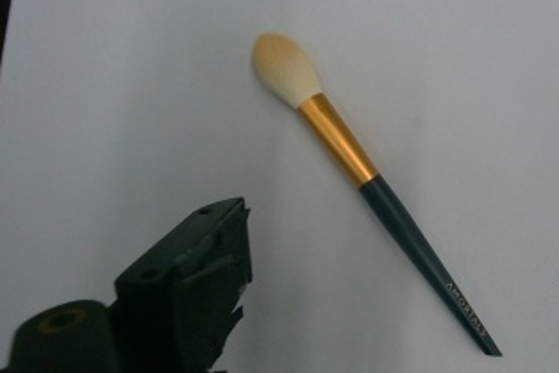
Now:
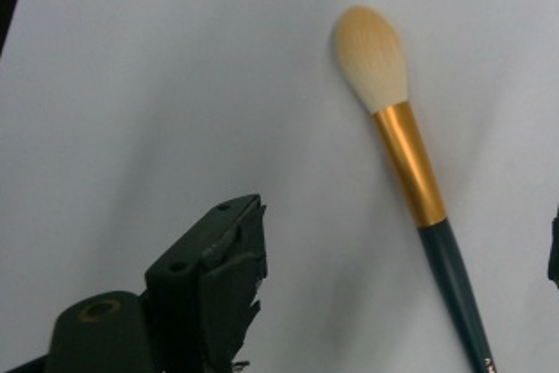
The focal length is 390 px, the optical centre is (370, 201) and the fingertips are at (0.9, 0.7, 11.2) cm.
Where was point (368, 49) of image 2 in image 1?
[279, 59]
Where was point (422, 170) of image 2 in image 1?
[349, 144]
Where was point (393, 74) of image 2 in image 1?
[304, 73]
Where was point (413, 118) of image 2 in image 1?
[331, 105]
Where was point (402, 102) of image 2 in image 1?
[318, 94]
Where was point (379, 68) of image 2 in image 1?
[291, 71]
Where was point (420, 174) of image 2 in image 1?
[348, 147]
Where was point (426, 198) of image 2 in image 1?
[356, 163]
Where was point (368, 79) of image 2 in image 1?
[285, 81]
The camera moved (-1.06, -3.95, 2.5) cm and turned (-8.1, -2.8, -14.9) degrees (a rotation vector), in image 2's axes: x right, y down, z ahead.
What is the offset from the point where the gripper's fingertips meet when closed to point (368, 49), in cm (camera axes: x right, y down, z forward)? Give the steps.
Same point in image 1: (279, 59)
Lens distortion: small
Corrected for the turn = (279, 59) rotated by (8.1, 2.8, 14.9) degrees = (342, -23)
Shift in y = -23 - 49 = -72 px
Pixels from centre = -23 - 201 = -224 px
Depth = (focal length * move down - pixels from centre * move ahead) / shift = (390 * (-3.95) - (-224) * 2.5) / (-72) = (-1540.5 - (-560)) / (-72) = -980.5 / (-72) = 13.6 cm
Right of the camera = (x - centre x) * depth / focal length = (368 - 370) * 13.6 / 390 = -0.1 cm
Down from the camera = (y - centre y) * depth / focal length = (49 - 201) * 13.6 / 390 = -5.3 cm
Offset = (right, down, depth) - fingertips = (-0.1, -5.3, 13.6) - (0.9, 0.7, 11.2) = (-1.0, -6.0, 2.4) cm
Between the fingers? no
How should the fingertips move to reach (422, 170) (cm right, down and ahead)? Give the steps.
Same point in image 1: (349, 144)
Lens distortion: small
Corrected for the turn = (349, 144) rotated by (8.1, 2.8, 14.9) degrees = (391, 86)
Shift in y = 86 - 170 = -84 px
Pixels from centre = 86 - 201 = -115 px
Depth = (focal length * move down - pixels from centre * move ahead) / shift = (390 * (-3.95) - (-115) * 2.5) / (-84) = (-1540.5 - (-287.5)) / (-84) = -1253 / (-84) = 14.9 cm
Right of the camera = (x - centre x) * depth / focal length = (422 - 370) * 14.9 / 390 = 2.0 cm
Down from the camera = (y - centre y) * depth / focal length = (170 - 201) * 14.9 / 390 = -1.2 cm
Offset = (right, down, depth) - fingertips = (2.0, -1.2, 14.9) - (0.9, 0.7, 11.2) = (1.1, -1.9, 3.7) cm
Between the fingers? no
